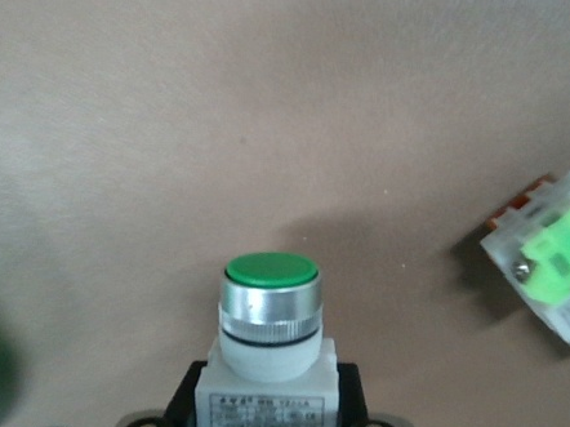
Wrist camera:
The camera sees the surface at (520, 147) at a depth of 16 centimetres.
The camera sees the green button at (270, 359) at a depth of 13 centimetres.
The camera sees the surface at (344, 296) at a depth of 17 centimetres.
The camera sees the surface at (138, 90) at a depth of 16 centimetres.
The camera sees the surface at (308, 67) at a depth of 15 centimetres.
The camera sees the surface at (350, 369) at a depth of 16 centimetres.
